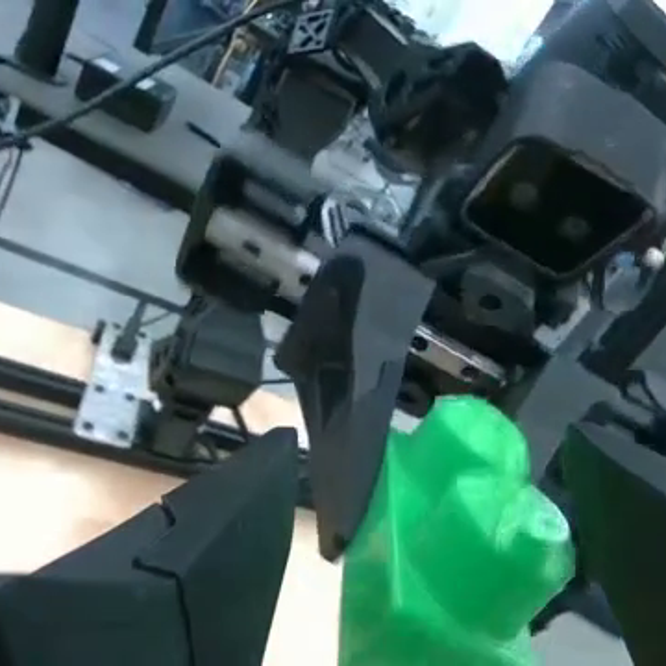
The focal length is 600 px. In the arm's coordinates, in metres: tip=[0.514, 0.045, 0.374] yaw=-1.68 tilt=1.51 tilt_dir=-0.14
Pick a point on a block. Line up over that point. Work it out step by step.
Block: at (452, 509)
Going straight down, the gripper lands at: (369, 527)
Offset right in the picture ≈ 0.009 m
Offset up in the picture ≈ -0.006 m, ignoring height (the point only appears above the landing spot because of the viewpoint)
Picture right, in the arm's axes = (cos(yaw), sin(yaw)) = (cos(-1.68), sin(-1.68)) = (-0.109, -0.994)
Picture up, in the arm's axes = (-sin(yaw), cos(yaw)) = (0.994, -0.109)
Move = offset right * picture right + offset up * picture up = 0.009 * (-0.109, -0.994) + (-0.006) * (0.994, -0.109) = (-0.007, -0.008) m
New position = tip + move = (0.514, 0.045) + (-0.007, -0.008) = (0.507, 0.037) m
Distance to move = sqrt((-0.007)^2 + (-0.008)^2) = 0.011 m
Lined up before the move (within 0.02 m)? 0.011 < 0.02, so yes
